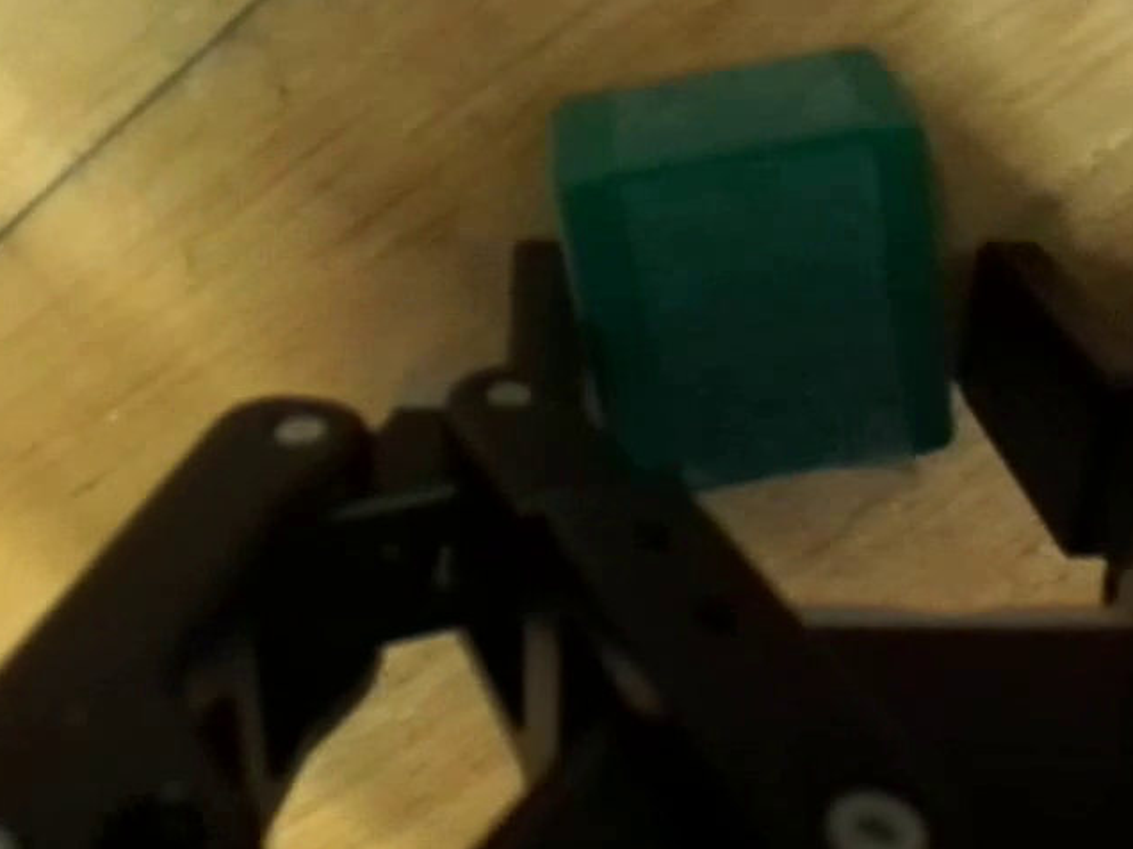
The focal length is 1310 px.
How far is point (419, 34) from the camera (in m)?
0.165
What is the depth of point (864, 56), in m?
0.159
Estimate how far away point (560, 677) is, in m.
0.099
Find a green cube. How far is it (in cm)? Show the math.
Pixel: (759, 303)
Edges: (723, 70), (793, 471)
Apparent size = √((793 − 723)² + (471 − 70)²) = 407 px
Actual size ≈ 4.9 cm
Depth = focal length × actual size / apparent size = 1310 × 4.9 / 407 = 15.8 cm
